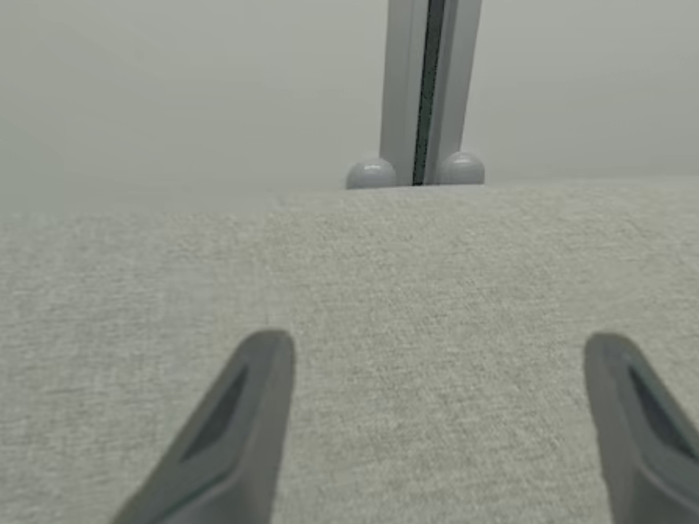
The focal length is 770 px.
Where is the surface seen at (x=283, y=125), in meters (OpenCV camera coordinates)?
(-0.046, -0.099, 0.582)

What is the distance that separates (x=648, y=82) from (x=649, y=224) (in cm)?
40.0

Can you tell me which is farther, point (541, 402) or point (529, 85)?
point (529, 85)

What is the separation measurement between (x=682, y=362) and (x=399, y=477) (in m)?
0.088

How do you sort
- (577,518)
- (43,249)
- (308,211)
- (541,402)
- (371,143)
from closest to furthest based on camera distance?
1. (577,518)
2. (541,402)
3. (43,249)
4. (308,211)
5. (371,143)

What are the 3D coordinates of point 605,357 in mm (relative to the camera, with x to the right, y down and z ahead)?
(32, 12, 93)

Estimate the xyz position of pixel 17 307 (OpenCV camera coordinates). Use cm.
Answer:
(-8.9, 1.3, 22.3)

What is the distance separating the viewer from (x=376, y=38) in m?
0.561

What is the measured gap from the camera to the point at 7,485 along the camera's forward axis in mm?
165

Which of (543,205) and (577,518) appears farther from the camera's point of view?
(543,205)

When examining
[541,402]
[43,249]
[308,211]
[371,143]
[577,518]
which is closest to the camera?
[577,518]

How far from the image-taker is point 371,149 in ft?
1.986

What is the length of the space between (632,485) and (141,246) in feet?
0.674

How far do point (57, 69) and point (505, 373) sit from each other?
43.6cm

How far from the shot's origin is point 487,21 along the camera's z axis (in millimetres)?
576

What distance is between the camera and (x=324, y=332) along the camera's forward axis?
21.0 cm

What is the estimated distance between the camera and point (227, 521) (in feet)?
0.267

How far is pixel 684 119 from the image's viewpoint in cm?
64.9

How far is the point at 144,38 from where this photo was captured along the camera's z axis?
0.533 m

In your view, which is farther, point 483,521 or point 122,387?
point 122,387

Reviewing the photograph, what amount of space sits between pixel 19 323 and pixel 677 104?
583mm

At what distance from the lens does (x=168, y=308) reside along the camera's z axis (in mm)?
222

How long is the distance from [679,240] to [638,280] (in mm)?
41
